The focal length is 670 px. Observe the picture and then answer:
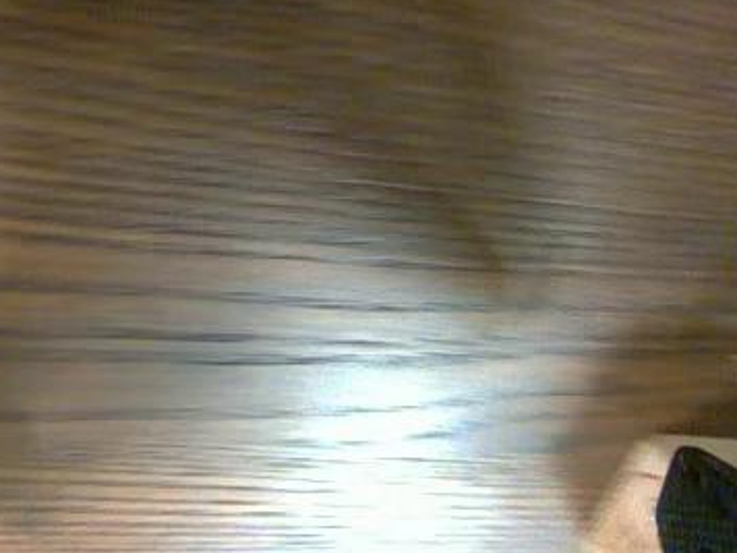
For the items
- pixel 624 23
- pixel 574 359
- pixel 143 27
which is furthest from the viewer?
pixel 574 359

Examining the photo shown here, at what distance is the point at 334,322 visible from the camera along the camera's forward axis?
0.100 metres

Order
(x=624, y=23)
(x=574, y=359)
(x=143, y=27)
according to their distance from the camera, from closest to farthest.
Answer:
(x=143, y=27) < (x=624, y=23) < (x=574, y=359)

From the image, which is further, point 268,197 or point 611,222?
point 611,222

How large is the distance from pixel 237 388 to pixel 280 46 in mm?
50

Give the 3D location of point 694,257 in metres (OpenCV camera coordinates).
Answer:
(0.053, -0.003, 0.118)

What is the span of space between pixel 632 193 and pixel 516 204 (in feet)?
0.064

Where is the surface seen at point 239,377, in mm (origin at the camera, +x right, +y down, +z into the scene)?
(-19, 15, 99)

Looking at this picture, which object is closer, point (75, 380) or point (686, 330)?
point (75, 380)

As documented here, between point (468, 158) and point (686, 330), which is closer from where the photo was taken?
point (468, 158)

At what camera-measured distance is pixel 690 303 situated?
0.123 metres

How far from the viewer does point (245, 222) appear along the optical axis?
0.287 ft

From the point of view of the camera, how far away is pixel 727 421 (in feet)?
0.469

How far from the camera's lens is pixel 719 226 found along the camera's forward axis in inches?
4.58

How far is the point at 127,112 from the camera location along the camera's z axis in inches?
2.98

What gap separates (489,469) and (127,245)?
0.079 metres

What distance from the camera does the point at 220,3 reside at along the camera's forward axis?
0.242 feet

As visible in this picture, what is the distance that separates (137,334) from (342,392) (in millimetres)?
34

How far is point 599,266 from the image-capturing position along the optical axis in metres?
0.112

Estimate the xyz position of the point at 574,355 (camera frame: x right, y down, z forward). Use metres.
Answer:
(0.035, 0.013, 0.120)

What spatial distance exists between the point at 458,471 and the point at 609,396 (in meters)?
0.031

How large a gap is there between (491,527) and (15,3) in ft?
0.394

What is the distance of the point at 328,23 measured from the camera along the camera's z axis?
0.079 m
